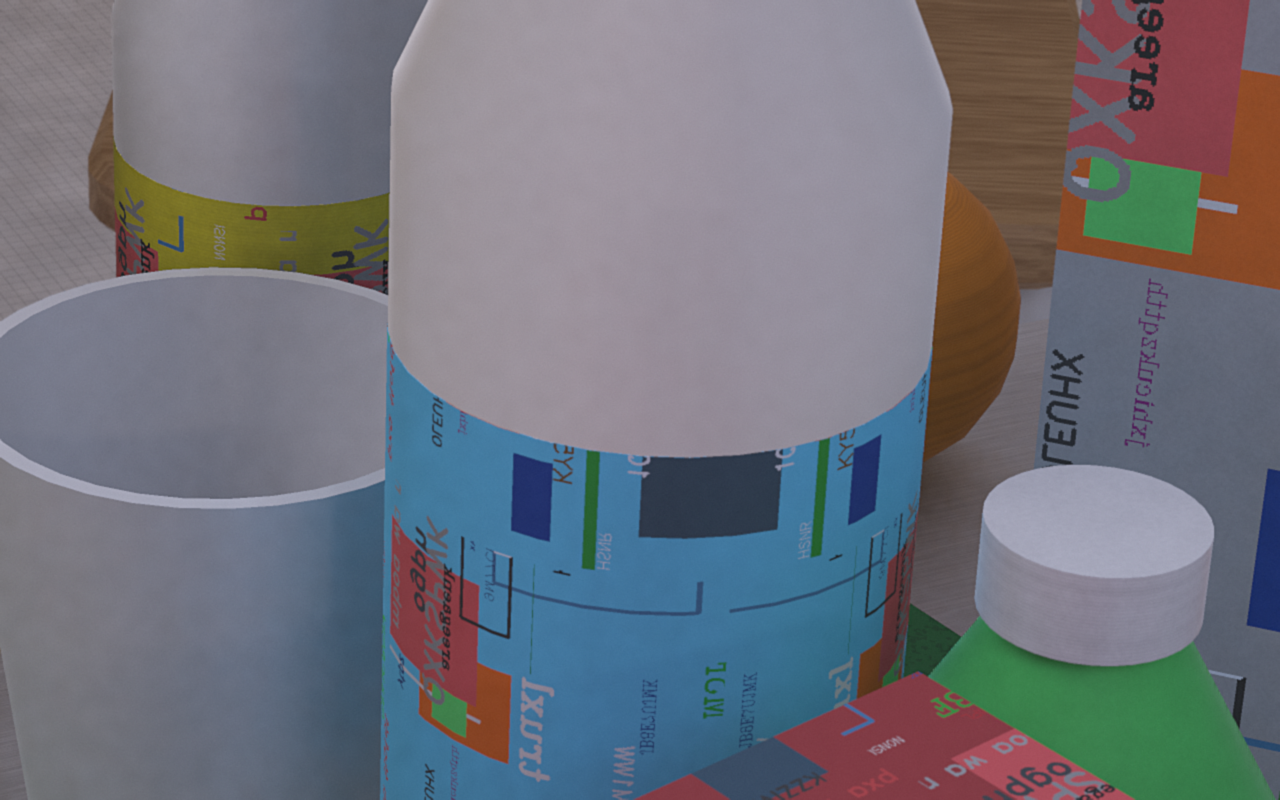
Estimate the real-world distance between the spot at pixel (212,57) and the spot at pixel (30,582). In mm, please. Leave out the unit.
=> 98
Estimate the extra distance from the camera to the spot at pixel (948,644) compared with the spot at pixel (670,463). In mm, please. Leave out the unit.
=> 252
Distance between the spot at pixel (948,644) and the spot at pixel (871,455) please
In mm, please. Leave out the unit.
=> 243
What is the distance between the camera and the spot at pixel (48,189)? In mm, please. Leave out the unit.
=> 2681
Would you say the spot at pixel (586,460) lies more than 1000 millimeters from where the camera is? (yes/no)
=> no
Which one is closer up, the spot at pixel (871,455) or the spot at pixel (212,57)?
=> spot at pixel (871,455)
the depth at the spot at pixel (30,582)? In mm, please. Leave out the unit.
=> 597
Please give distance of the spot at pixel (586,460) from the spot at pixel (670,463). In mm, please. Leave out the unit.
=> 11
